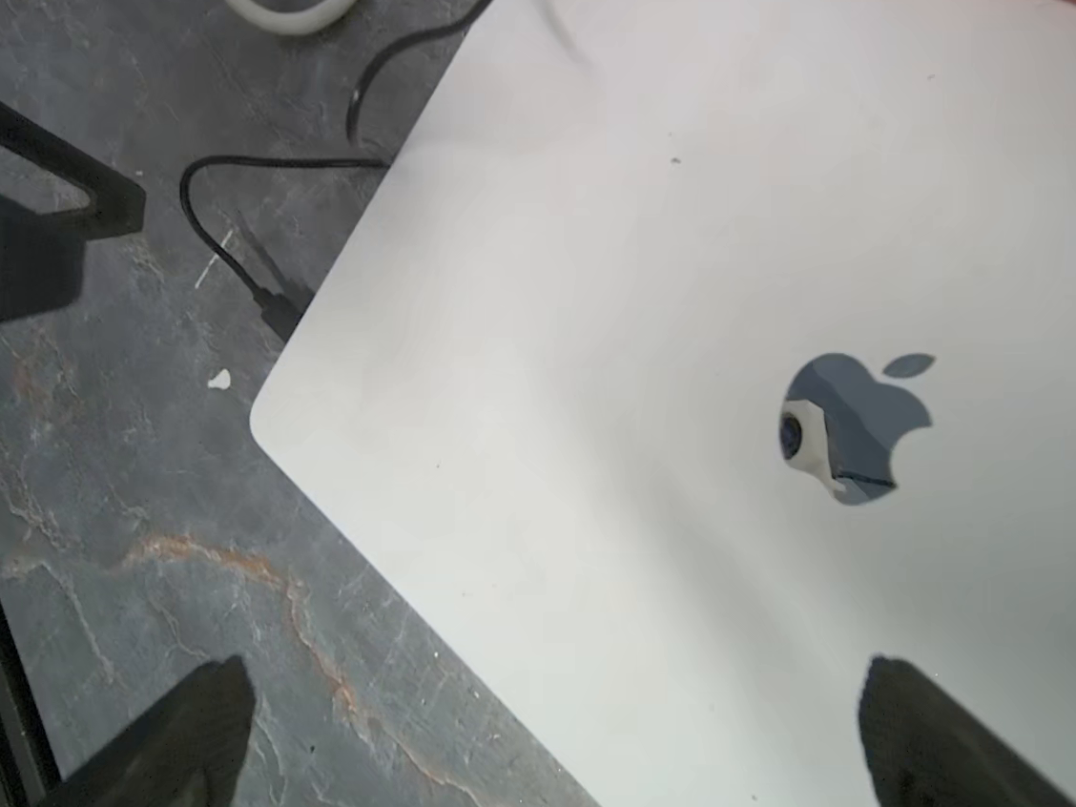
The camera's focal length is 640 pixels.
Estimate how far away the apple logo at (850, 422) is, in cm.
14.3
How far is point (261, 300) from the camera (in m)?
0.23
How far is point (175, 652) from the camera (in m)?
0.23
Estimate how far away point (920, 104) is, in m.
0.16
